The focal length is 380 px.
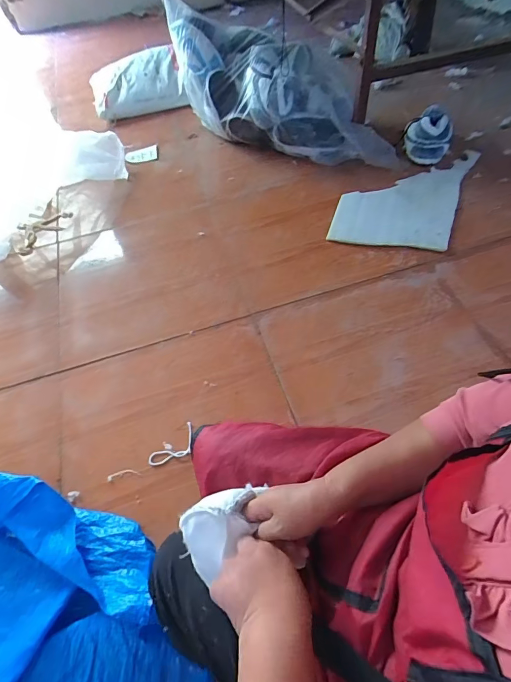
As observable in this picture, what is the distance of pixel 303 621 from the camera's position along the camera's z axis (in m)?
0.338

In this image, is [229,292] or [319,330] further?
[229,292]

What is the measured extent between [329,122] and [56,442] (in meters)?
1.513

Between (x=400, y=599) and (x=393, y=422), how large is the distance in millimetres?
653

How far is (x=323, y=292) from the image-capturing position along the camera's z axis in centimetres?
119.7

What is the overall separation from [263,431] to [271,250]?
85.3cm

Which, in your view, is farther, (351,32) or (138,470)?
(351,32)

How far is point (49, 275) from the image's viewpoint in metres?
1.493

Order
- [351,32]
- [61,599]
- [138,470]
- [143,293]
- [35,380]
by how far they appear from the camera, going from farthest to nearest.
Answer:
[351,32], [143,293], [35,380], [138,470], [61,599]

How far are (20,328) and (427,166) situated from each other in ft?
5.174

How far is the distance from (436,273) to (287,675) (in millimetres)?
1137

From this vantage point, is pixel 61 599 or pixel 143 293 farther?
pixel 143 293

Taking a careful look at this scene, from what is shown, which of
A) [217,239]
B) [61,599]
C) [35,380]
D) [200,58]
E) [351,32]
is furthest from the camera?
[351,32]

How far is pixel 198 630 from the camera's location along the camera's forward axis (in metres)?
0.481

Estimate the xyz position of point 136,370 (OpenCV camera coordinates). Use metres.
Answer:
(-0.340, 0.085, 1.082)

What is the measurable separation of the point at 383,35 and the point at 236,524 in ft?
7.804

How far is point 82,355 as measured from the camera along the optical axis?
44.01 inches

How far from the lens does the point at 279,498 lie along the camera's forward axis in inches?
17.41

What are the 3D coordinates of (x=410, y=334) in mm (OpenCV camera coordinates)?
(445, -19, 1084)

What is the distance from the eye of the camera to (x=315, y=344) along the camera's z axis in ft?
3.552

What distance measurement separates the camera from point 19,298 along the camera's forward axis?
4.221ft

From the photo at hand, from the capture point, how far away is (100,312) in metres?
1.194

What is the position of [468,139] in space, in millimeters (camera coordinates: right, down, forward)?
(872, -824, 1545)
